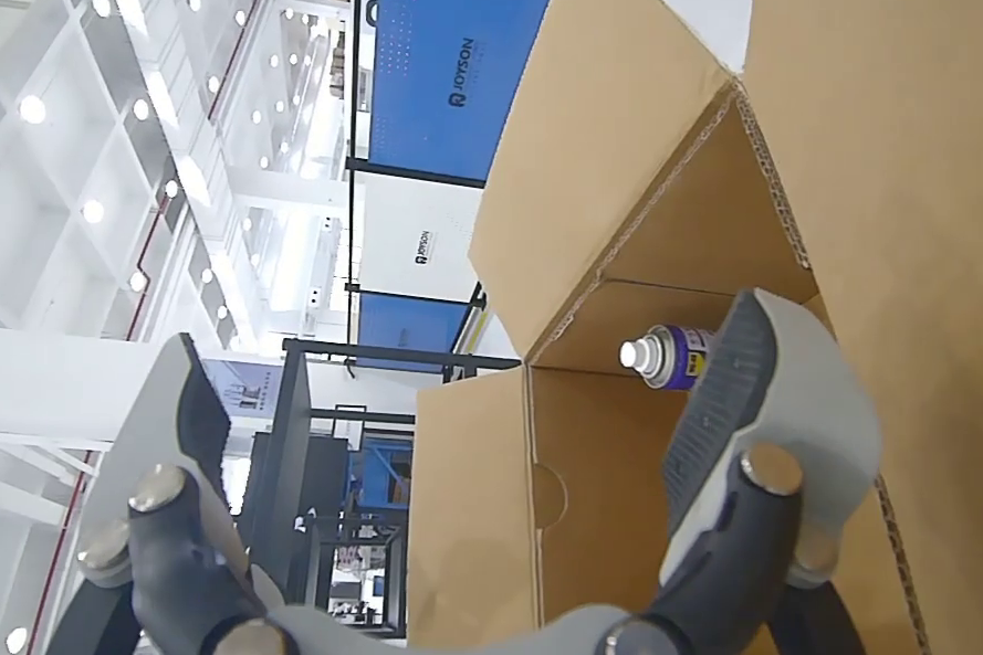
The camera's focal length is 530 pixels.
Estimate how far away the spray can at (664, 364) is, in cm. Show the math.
True size ≈ 4.2 cm
Edge pixels: (661, 389), (669, 325)
Apparent size = √((669 − 661)² + (389 − 325)²) = 64 px
Distance = focal length × true size / apparent size = 530 × 4.2 / 64 = 34.8 cm
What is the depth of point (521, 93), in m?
0.35
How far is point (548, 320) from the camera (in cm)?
41.3
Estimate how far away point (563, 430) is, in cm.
43.8
